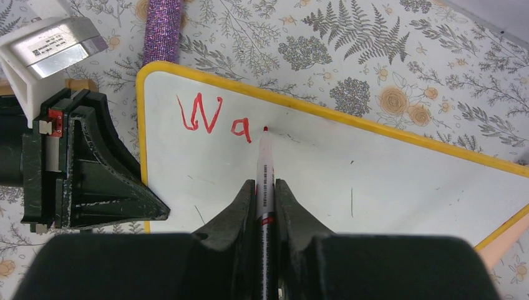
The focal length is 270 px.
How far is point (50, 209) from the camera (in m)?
0.202
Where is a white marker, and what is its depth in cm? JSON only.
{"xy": [265, 287], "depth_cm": 8.5}
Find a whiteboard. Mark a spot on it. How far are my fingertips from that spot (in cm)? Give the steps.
Where the fingertips would meet: at (265, 186), depth ≈ 14.9 cm
Whiteboard: at (377, 184), depth ≈ 20.6 cm
Ahead = object depth - fingertip depth = 20.6 - 14.9 = 5.7 cm
Right of the fingertips ≈ 8.6 cm
Down from the fingertips ≈ 0.6 cm
Straight-line distance = √(ahead² + right² + down²) = √(5.7² + 8.6² + 0.6²) = 10.3 cm
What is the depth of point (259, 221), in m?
0.111
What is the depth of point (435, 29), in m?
0.392
